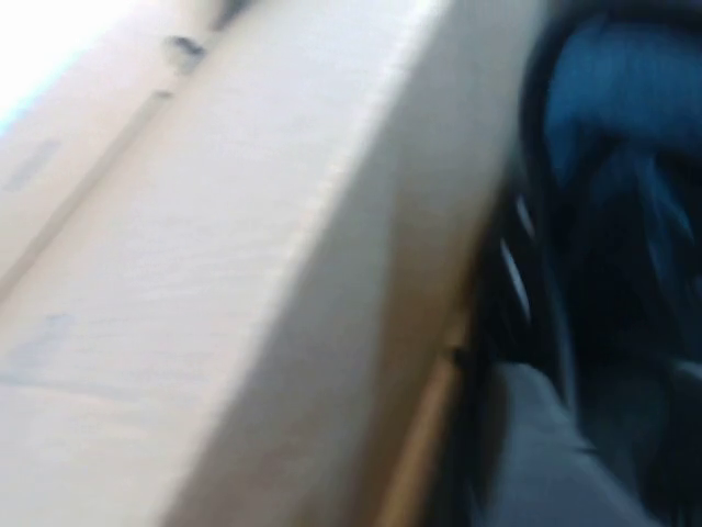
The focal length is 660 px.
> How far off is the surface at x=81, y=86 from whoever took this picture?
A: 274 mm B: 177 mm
A
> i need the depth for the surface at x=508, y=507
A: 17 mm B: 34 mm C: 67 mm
C
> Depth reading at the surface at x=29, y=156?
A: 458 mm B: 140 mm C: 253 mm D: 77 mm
C
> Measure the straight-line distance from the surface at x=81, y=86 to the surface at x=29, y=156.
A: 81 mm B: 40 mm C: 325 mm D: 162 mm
B
